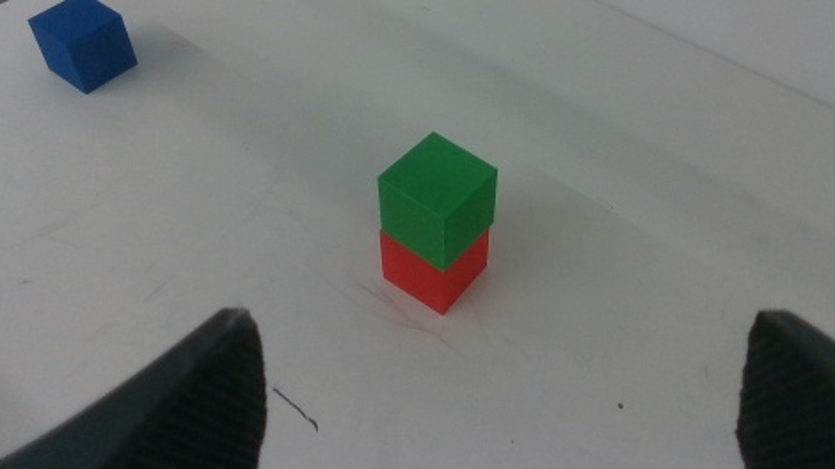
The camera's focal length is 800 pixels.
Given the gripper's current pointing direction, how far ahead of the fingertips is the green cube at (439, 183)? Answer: 317 millimetres
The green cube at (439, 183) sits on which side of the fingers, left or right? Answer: left
